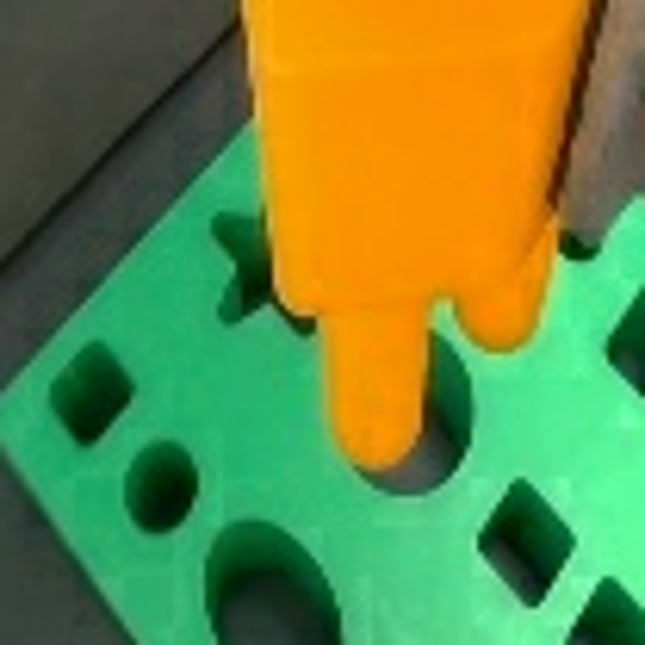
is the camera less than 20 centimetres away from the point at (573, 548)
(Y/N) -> N.
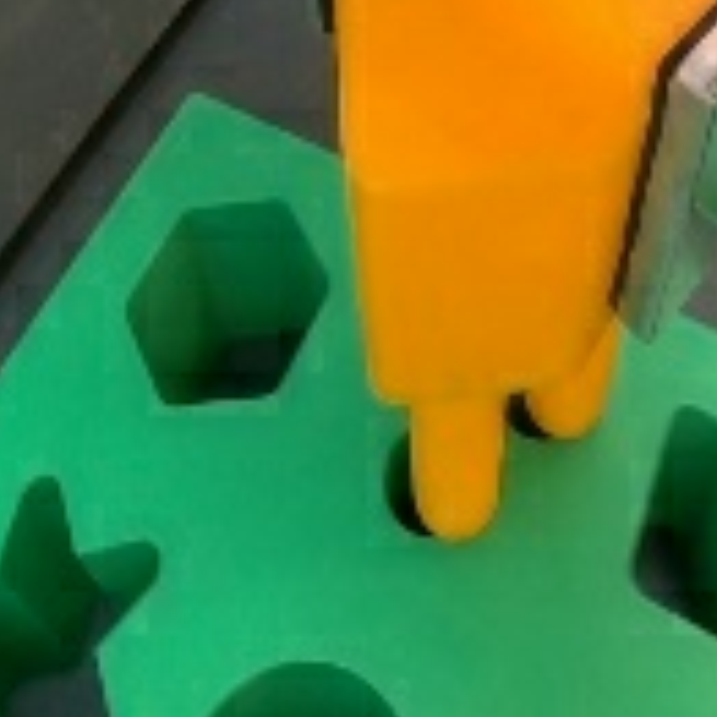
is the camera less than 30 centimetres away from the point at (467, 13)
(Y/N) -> Y.
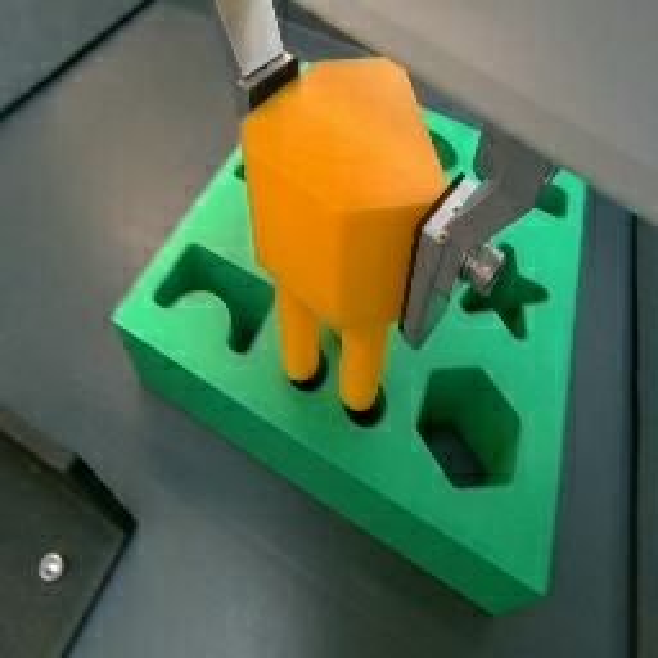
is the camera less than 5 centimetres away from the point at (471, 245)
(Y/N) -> N.
